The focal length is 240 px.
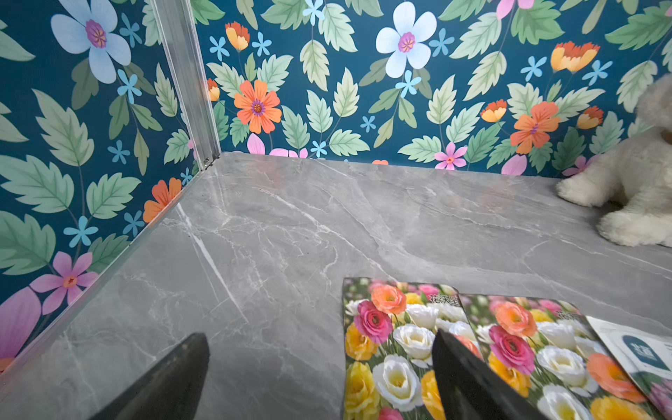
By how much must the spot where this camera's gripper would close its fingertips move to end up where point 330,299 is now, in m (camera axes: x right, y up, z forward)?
(0.005, -0.028, 0.131)

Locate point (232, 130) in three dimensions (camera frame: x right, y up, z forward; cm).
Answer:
(-18.1, 14.8, 45.8)

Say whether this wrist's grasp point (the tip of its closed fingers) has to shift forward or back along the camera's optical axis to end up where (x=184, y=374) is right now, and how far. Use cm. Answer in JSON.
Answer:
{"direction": "back", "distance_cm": 2.7}

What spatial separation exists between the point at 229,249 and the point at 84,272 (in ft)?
0.528

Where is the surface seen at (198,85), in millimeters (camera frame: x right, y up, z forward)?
(-218, 204, 405)

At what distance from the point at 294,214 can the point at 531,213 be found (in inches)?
13.86

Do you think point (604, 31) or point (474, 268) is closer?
point (474, 268)

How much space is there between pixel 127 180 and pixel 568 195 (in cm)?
65.7

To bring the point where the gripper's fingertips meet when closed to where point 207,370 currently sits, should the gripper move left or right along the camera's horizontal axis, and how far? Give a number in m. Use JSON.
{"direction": "left", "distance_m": 0.039}

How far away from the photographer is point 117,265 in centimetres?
25.4

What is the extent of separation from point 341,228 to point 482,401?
241 millimetres

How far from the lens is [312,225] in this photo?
0.306m

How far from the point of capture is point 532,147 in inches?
16.77

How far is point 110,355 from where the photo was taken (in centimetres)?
18.3

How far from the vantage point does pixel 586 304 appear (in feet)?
0.759

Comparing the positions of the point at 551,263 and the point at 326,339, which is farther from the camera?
the point at 551,263

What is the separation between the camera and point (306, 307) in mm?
219

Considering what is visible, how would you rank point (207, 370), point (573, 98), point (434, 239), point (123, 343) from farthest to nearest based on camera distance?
1. point (573, 98)
2. point (434, 239)
3. point (123, 343)
4. point (207, 370)

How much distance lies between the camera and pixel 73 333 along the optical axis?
0.195 meters

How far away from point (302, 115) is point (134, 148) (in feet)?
0.851

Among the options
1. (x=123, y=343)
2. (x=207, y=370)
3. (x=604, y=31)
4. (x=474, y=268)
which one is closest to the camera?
(x=207, y=370)

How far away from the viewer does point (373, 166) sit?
446 mm

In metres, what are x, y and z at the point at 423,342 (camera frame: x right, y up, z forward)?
(0.083, -0.103, 0.198)

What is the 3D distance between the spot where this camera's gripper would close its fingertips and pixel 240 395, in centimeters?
11.5

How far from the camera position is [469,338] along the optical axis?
7.94 inches

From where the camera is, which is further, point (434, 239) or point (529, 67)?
point (529, 67)

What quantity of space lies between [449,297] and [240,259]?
0.724 feet
